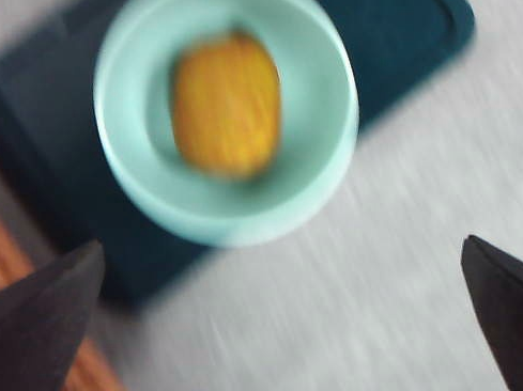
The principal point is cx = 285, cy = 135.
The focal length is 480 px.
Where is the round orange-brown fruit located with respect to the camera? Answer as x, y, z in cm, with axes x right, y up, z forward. [-2.9, 2.4, 24.0]
